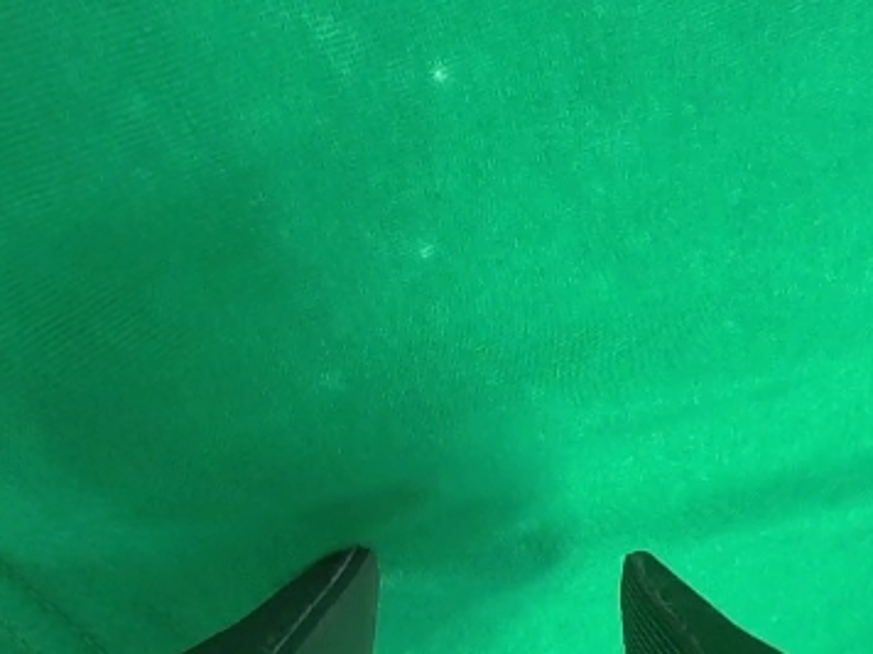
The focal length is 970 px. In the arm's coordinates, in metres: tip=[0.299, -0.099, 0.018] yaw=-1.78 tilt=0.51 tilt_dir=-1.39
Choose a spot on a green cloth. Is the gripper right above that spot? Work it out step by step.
Green cloth: at (805, 229)
Going straight down, the gripper lands at: (457, 525)
Offset right in the picture ≈ 0.061 m
Offset up in the picture ≈ 0.039 m
Picture right, in the arm's axes = (cos(yaw), sin(yaw)) = (cos(-1.78), sin(-1.78)) = (-0.208, -0.978)
Picture up, in the arm's axes = (-sin(yaw), cos(yaw)) = (0.978, -0.208)
Move = offset right · picture right + offset up · picture up = 0.061 · (-0.208, -0.978) + 0.039 · (0.978, -0.208) = (0.025, -0.068) m
Goal = tip + move = (0.299, -0.099) + (0.025, -0.068) = (0.324, -0.167) m
Length of the move = √(0.025² + (-0.068)²) = 0.072 m
Lined up (within 0.02 m)? 0.072 ≥ 0.02, so no
